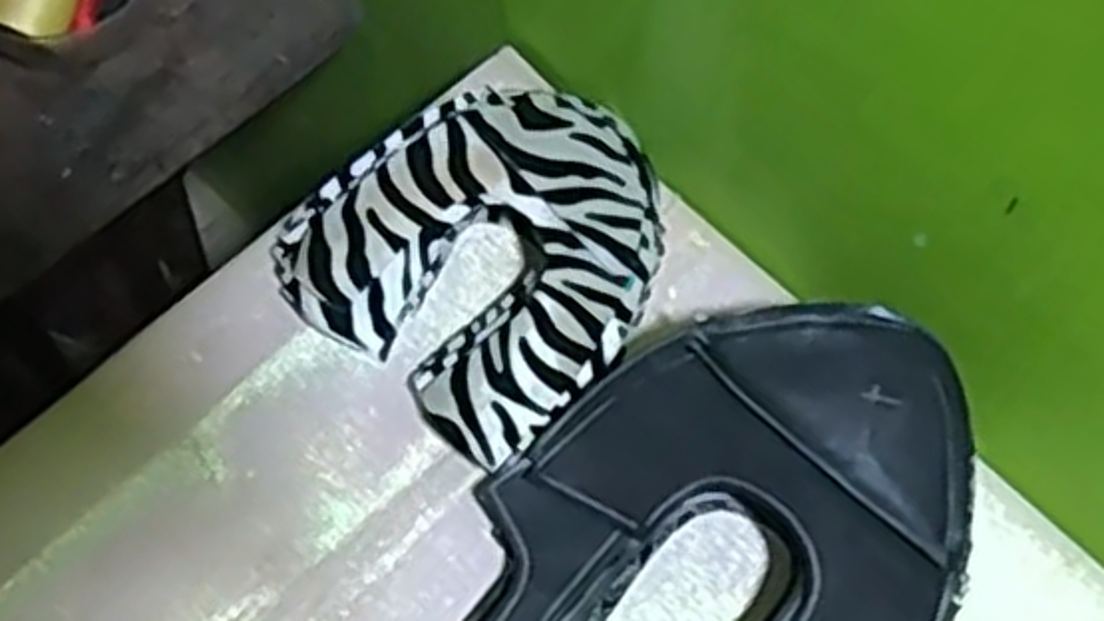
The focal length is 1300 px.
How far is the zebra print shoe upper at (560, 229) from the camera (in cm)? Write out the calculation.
Edges: (361, 355), (619, 118)
Real size ~ 17.6 cm
Apparent size = sqrt((619 - 361)**2 + (355 - 118)**2) = 350 px
Distance from the camera = focal length * real size / apparent size = 1300 * 17.6 / 350 = 65.4 cm
